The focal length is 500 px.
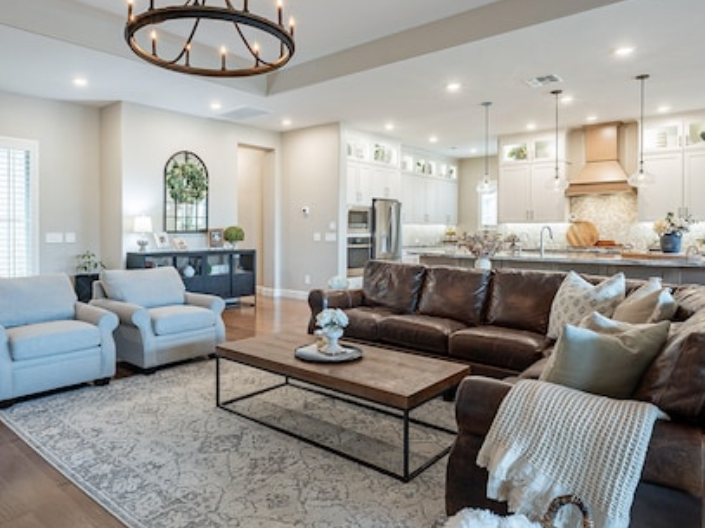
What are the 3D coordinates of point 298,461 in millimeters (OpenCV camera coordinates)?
(-292, 1023, 2643)

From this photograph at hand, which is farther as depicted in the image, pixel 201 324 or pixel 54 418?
pixel 201 324

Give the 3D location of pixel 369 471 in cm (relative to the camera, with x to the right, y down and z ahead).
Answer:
(7, 103, 257)

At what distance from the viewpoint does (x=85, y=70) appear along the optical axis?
4.89 m

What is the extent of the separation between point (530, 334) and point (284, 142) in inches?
237

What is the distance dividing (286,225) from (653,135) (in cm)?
572

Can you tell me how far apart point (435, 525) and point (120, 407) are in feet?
7.26

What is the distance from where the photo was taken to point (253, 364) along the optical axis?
300 cm

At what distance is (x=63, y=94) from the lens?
5.84 meters

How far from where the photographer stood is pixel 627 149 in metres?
7.80

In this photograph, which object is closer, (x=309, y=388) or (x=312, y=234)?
(x=309, y=388)

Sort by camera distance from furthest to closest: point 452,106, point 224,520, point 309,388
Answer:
point 452,106 > point 309,388 > point 224,520

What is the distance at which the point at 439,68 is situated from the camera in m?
5.09

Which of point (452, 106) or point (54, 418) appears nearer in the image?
point (54, 418)

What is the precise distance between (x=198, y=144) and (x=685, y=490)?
6917 millimetres

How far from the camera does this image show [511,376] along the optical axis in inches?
134

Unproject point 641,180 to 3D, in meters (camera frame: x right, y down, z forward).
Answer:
(3.37, -1.00, 6.18)

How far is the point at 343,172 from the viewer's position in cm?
781

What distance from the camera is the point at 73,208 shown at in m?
6.44

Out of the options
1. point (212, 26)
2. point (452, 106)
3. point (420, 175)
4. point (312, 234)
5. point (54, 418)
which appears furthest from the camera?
point (420, 175)

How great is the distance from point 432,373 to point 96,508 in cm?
174

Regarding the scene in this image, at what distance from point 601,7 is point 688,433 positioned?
3312mm

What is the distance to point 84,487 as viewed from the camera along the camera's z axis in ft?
7.55
